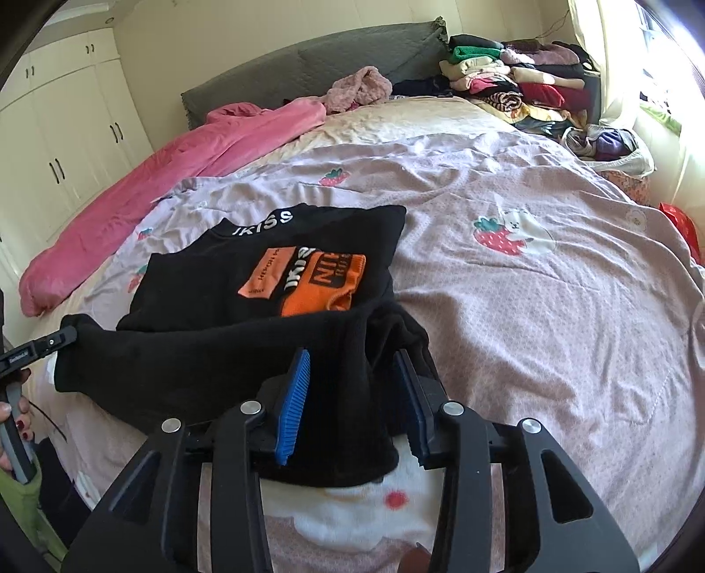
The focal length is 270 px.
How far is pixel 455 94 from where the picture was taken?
120.9 centimetres

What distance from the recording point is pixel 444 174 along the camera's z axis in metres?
0.36

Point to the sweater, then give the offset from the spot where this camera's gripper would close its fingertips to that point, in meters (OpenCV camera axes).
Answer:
[212,282], offset (-0.158, -0.045, 0.150)

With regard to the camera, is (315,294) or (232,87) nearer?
(315,294)

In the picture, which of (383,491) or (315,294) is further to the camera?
(315,294)

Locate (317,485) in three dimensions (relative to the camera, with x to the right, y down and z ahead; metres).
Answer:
(-0.020, 0.115, 0.128)

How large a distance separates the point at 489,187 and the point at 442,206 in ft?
0.26

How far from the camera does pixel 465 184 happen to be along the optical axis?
324 millimetres

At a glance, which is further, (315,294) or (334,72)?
(334,72)

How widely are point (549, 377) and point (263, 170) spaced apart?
66.0cm

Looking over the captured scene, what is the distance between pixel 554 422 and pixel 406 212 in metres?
0.27

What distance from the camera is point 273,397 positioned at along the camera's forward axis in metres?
0.08

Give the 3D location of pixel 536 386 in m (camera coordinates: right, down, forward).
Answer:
(0.113, 0.059, 0.128)

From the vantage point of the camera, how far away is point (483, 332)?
0.17 m

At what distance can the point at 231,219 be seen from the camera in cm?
42.7

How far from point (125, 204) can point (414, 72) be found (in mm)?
1859

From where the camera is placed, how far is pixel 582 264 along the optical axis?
0.19 metres

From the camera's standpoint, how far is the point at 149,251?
0.45 meters
